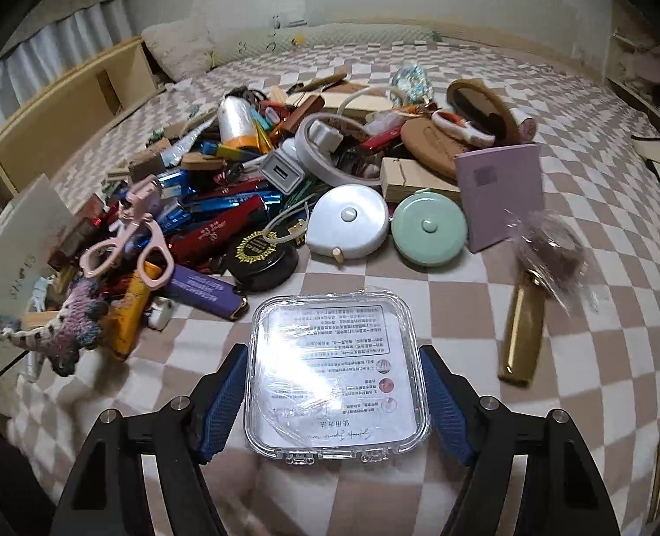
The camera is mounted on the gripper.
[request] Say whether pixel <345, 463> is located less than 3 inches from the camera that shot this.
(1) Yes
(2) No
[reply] (2) No
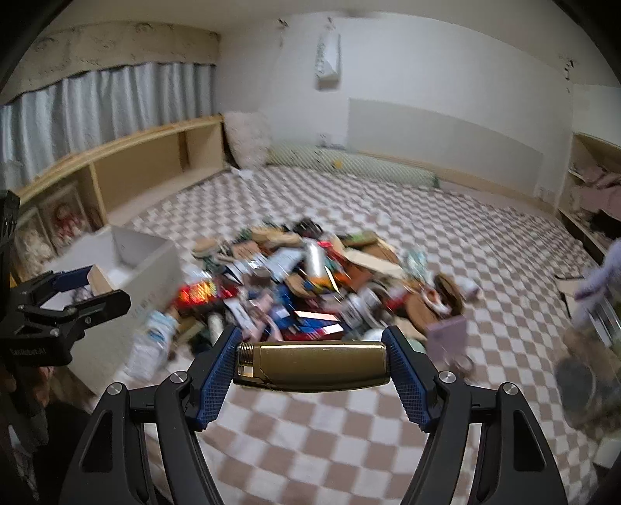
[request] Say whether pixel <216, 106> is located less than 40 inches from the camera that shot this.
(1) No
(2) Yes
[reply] (1) No
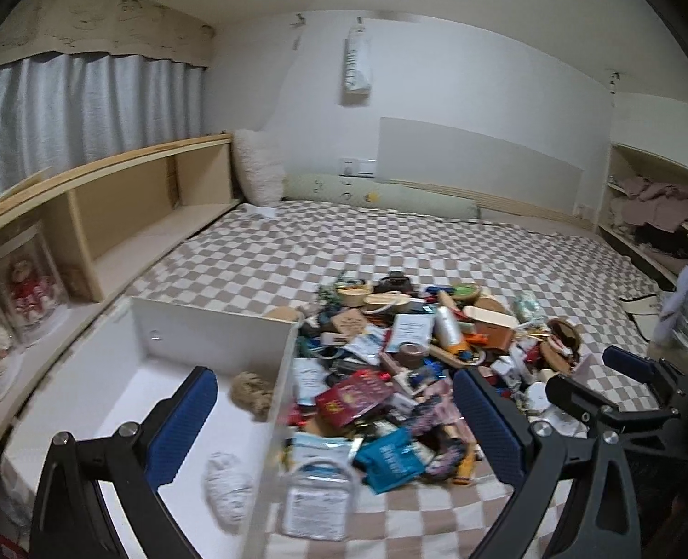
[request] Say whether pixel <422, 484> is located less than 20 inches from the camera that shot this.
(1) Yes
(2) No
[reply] (1) Yes
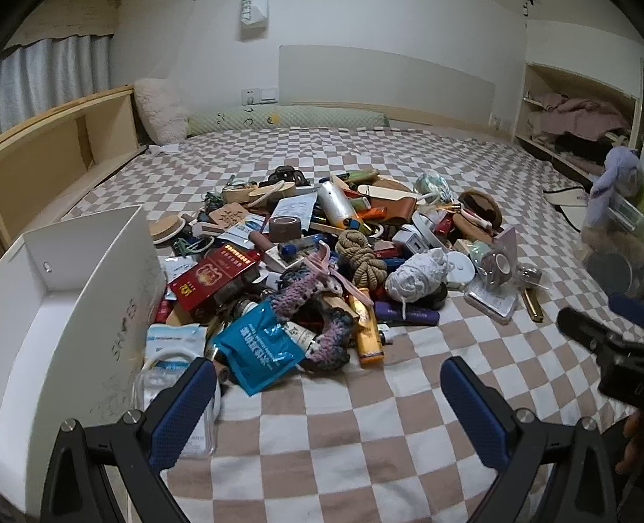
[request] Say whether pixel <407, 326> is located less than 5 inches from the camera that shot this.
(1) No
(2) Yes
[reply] (1) No
